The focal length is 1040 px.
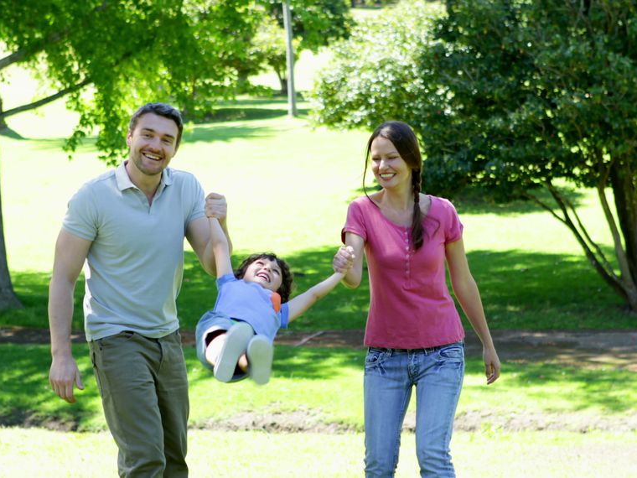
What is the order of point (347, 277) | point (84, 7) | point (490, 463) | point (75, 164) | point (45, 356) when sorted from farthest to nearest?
point (75, 164) > point (84, 7) > point (45, 356) > point (490, 463) > point (347, 277)

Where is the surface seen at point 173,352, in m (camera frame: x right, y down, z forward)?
(-0.67, 0.53, 4.83)

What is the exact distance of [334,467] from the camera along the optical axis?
6.98 metres

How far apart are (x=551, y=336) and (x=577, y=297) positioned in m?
3.17

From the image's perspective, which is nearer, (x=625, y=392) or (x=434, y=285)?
(x=434, y=285)

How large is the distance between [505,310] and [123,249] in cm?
1247

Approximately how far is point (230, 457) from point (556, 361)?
590 cm

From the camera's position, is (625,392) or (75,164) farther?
(75,164)

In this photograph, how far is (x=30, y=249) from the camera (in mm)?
23518

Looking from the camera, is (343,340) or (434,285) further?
(343,340)

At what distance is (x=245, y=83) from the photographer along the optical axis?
1625cm

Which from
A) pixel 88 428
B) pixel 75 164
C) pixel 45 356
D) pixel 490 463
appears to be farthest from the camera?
pixel 75 164

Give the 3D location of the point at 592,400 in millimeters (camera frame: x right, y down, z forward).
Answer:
(2508, 1474, 9584)

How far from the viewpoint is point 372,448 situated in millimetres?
4613

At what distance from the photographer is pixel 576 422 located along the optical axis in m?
9.06

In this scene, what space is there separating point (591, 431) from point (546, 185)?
6.94 metres

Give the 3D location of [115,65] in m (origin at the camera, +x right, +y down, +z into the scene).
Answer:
(-2.97, -2.53, 15.22)

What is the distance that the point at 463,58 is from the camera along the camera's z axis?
1480cm

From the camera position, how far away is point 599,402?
31.2 ft

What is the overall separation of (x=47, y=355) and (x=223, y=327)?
7959mm

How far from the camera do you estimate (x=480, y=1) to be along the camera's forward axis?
14.5 meters

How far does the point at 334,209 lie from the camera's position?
27962 millimetres

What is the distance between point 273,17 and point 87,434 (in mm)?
52436
